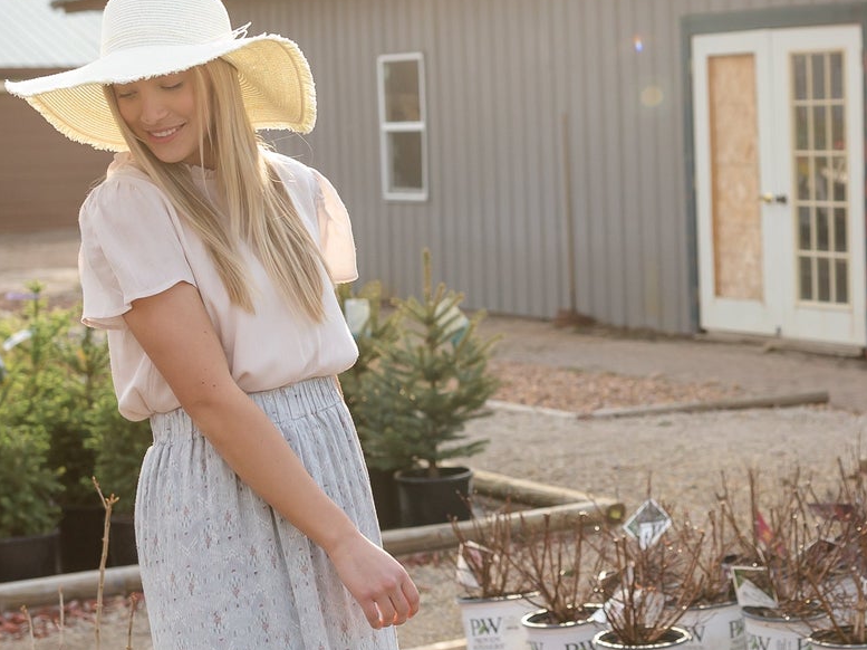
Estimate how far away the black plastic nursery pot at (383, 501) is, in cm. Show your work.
Endpoints: (377, 466), (390, 529)
True span: about 24.5 cm
Span in the image = sqrt((390 - 377)^2 + (529 - 466)^2) = 64 px
Focal length: about 2060 px
Distance = focal length * true span / span in the image = 2060 * 24.5 / 64 = 788.6 cm
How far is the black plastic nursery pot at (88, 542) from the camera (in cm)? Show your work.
Endpoints: (59, 537), (135, 537)
True span: about 27.5 cm
Span in the image = 135 - 59 = 76 px
Distance = focal length * true span / span in the image = 2060 * 27.5 / 76 = 745.4 cm
